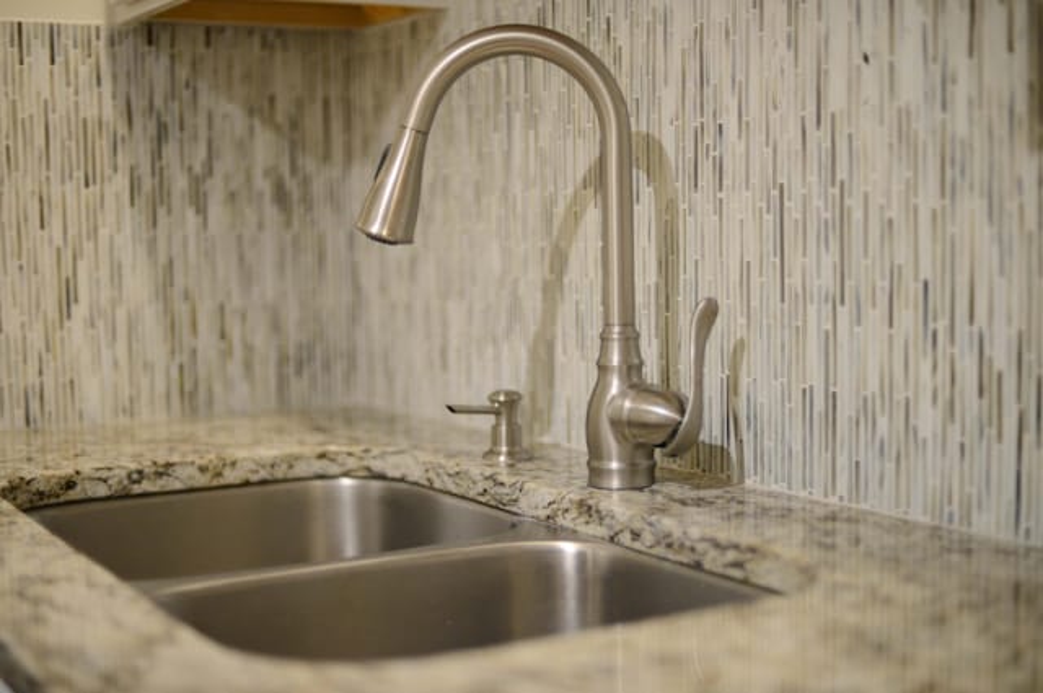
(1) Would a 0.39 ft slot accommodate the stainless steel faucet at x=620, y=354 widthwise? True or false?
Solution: false
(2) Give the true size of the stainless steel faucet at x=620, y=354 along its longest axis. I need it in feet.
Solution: 1.3
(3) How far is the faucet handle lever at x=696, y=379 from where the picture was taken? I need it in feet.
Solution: 5.3
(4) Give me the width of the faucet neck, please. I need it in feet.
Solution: 0.6
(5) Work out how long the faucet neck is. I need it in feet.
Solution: 0.9
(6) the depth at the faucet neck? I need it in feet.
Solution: 5.5
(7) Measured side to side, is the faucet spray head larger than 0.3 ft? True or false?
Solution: false
